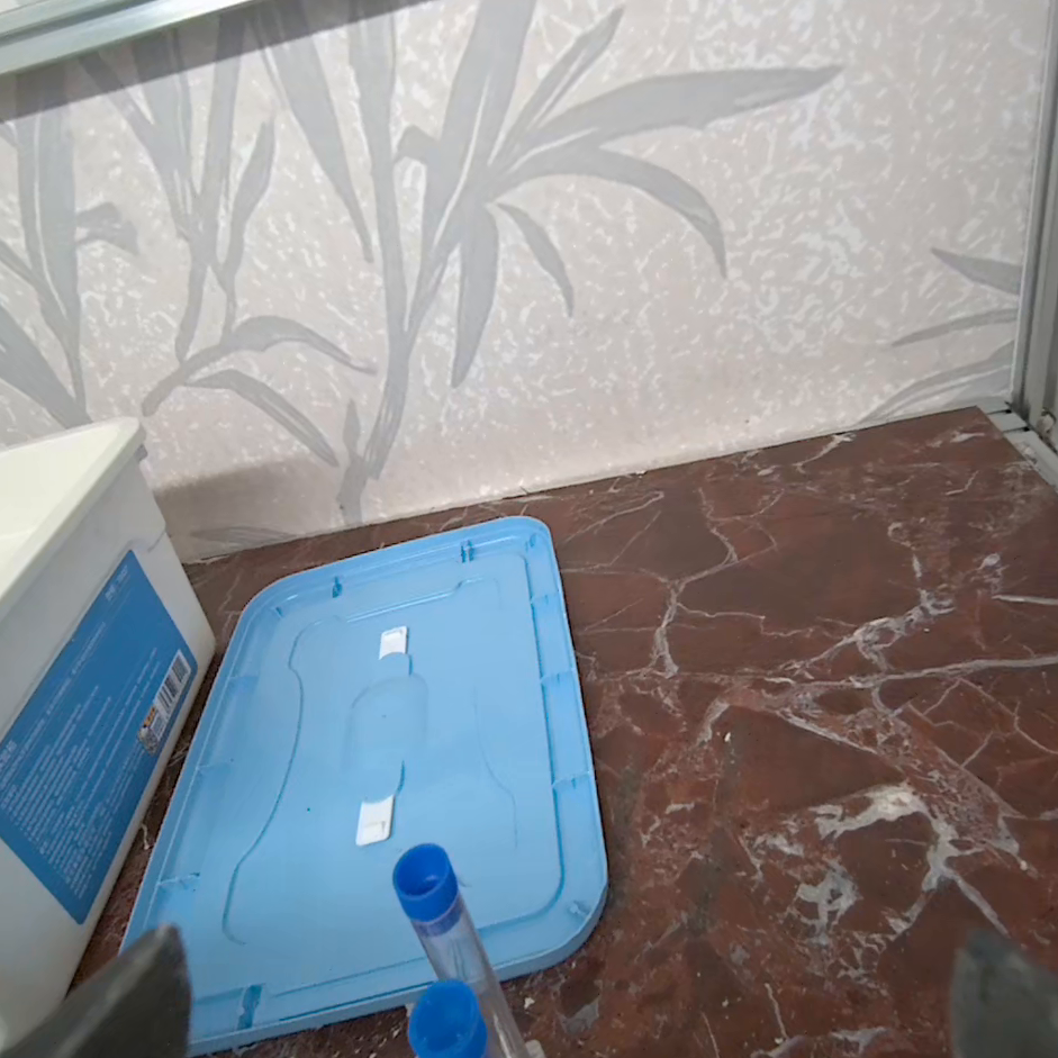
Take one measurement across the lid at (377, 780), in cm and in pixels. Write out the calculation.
Physical span ≈ 24.9 cm
Edge pixels: (161, 834), (586, 728)
Span in pixels = √((586 − 161)² + (834 − 728)²) = 438 px
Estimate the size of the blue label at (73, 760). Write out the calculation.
Physical span ≈ 17.3 cm
Edge pixels: (24, 862), (156, 591)
Span in pixels = √((156 − 24)² + (862 − 591)²) = 301 px
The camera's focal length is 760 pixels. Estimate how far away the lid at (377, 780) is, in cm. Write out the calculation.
Depth = focal length × physical span / span in pixels = 760 × 24.9 / 438 = 43.2 cm
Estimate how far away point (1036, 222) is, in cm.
56.6
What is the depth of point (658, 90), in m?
0.542
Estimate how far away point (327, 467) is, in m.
0.703
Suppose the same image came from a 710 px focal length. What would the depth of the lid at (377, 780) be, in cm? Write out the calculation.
Depth = focal length × physical span / span in pixels = 710 × 24.9 / 438 = 40.4 cm
